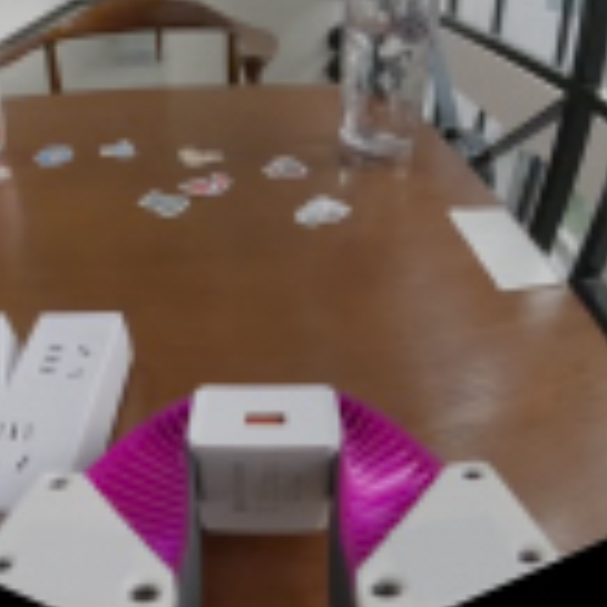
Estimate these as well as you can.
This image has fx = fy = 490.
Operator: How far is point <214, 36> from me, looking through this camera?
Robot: 1.38 meters
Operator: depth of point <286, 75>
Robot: 1.35 meters
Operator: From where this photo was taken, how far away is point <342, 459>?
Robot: 0.12 meters
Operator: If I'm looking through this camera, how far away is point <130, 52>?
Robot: 3.46 meters
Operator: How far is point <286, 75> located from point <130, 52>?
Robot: 2.86 meters
